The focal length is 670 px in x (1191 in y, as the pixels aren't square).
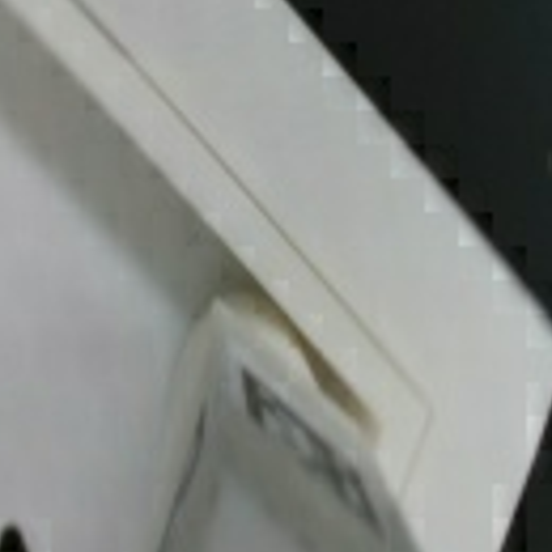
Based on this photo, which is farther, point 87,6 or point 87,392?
point 87,392

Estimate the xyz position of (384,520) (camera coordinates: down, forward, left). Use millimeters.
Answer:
(19, 92, -15)

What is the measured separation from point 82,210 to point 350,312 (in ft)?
0.200

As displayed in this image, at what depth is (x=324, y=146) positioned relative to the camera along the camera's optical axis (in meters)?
0.125

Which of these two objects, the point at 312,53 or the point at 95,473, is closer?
the point at 312,53

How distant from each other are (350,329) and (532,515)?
6.8cm

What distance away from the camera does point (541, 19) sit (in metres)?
0.158

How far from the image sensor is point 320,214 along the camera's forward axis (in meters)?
0.126

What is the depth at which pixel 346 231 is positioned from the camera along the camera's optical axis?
0.415ft

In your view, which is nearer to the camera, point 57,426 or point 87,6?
point 87,6

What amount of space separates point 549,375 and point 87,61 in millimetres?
95

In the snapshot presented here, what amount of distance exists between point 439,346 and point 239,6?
0.173 feet

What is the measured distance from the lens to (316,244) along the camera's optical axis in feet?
0.414

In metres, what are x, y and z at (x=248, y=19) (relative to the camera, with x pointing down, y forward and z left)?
(-0.026, 0.121, 0.005)

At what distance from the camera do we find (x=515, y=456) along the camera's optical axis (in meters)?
0.134

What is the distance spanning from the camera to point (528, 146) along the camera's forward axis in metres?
0.160

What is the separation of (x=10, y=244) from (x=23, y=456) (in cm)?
2.7

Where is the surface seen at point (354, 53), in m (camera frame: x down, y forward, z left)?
(-0.029, 0.153, -0.018)

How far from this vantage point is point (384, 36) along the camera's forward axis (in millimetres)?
154

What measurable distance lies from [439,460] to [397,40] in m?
0.055

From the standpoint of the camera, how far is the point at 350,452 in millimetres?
110
